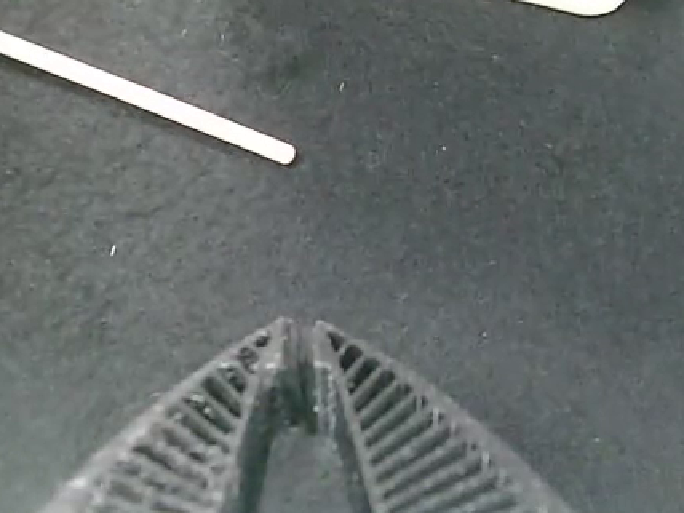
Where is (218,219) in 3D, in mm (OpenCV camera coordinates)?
(-33, -10, 195)

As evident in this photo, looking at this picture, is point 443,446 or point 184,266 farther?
point 184,266

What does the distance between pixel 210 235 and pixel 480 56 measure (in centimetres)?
10.1

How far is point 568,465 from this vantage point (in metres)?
0.19

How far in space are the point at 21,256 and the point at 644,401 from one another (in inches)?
6.65

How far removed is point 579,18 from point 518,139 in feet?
0.17

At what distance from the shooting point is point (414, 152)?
21.0 centimetres

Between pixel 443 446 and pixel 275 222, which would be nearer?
pixel 443 446

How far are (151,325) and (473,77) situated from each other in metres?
0.12

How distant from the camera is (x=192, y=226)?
19.4 cm

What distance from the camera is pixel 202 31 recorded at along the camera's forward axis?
212 mm

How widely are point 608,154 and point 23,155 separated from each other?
0.17 metres

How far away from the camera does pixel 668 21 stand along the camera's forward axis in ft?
0.79

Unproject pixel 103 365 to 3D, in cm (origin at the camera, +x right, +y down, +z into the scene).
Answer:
(-5.9, 2.7, 18.0)

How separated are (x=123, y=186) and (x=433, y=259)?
8.6 centimetres

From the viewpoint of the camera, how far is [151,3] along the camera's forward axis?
0.21 m

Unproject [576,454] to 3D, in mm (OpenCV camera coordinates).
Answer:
(62, 52, 191)

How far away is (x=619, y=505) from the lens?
7.42 inches

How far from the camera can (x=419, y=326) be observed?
0.20 meters

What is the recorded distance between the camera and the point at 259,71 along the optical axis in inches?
8.28

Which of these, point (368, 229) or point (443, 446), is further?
point (368, 229)
